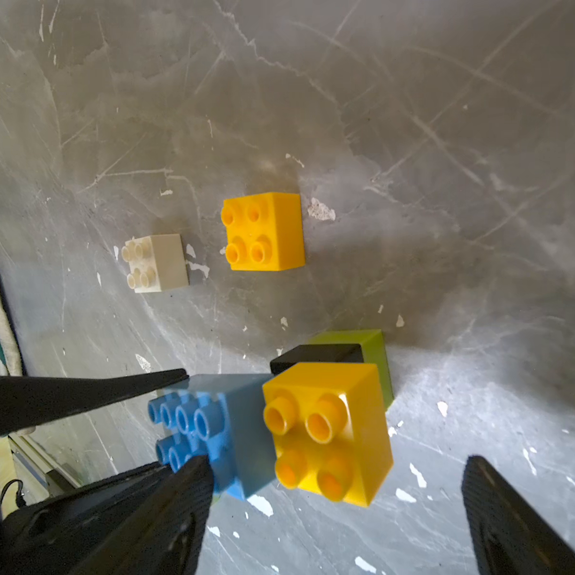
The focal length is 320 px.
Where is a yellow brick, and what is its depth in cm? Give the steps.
Location: (325, 420)
Opposite edges: (274, 444), (386, 425)
Size in pixels = √((386 - 274)² + (444 - 425)²) = 114 px
Physical size ≈ 3.4 cm
Depth = focal length · physical size / size in pixels = 320 · 3.4 / 114 = 9.5 cm
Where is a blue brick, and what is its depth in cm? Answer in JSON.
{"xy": [212, 414], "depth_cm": 9.9}
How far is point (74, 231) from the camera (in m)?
0.291
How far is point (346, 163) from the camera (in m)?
0.139
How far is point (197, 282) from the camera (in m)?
0.209
